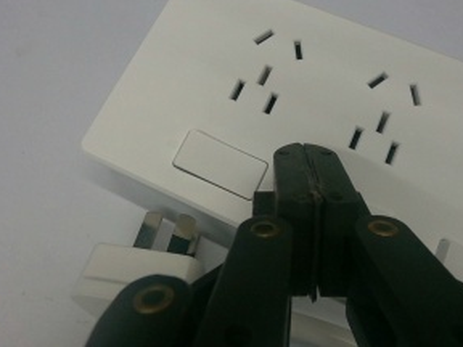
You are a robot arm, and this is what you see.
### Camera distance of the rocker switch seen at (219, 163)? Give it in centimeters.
The depth is 11.6 cm.

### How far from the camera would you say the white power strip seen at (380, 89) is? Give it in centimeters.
That's 12.2 cm.

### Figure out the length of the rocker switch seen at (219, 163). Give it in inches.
around 1.2 in

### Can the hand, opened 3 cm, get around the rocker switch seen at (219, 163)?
Yes

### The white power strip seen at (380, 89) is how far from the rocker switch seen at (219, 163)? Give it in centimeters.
Just about 6.1 cm.

